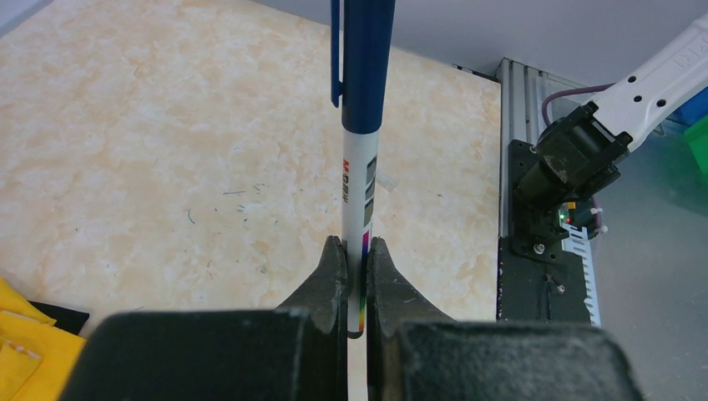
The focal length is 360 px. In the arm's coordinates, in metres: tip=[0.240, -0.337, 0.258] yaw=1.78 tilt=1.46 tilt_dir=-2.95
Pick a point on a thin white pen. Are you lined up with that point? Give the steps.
Thin white pen: at (359, 192)
Going straight down, the gripper lands at: (359, 247)
Offset right in the picture: about -0.006 m
Offset up in the picture: about -0.005 m (measured in the arm's xy plane; from this camera angle, the point appears above the landing spot)
Picture right, in the arm's axes = (cos(yaw), sin(yaw)) = (cos(1.78), sin(1.78)) = (-0.208, 0.978)
Picture up, in the arm's axes = (-sin(yaw), cos(yaw)) = (-0.978, -0.208)
Move = offset right * picture right + offset up * picture up = -0.006 * (-0.208, 0.978) + (-0.005) * (-0.978, -0.208) = (0.006, -0.005) m
New position = tip + move = (0.240, -0.337) + (0.006, -0.005) = (0.246, -0.342) m
Length of the move = sqrt(0.006^2 + (-0.005)^2) = 0.008 m
Lined up (within 0.02 m)? 0.008 < 0.02, so yes
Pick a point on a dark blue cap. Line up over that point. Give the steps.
Dark blue cap: at (366, 58)
Going straight down, the gripper lands at: (359, 247)
Offset right in the picture: about -0.010 m
Offset up in the picture: about 0.005 m
Picture right, in the arm's axes = (cos(yaw), sin(yaw)) = (cos(1.78), sin(1.78)) = (-0.208, 0.978)
Picture up, in the arm's axes = (-sin(yaw), cos(yaw)) = (-0.978, -0.208)
Move = offset right * picture right + offset up * picture up = -0.010 * (-0.208, 0.978) + 0.005 * (-0.978, -0.208) = (-0.003, -0.011) m
New position = tip + move = (0.240, -0.337) + (-0.003, -0.011) = (0.237, -0.348) m
Length of the move = sqrt((-0.003)^2 + (-0.011)^2) = 0.011 m
Lined up before moving (within 0.02 m)? 0.011 < 0.02, so yes
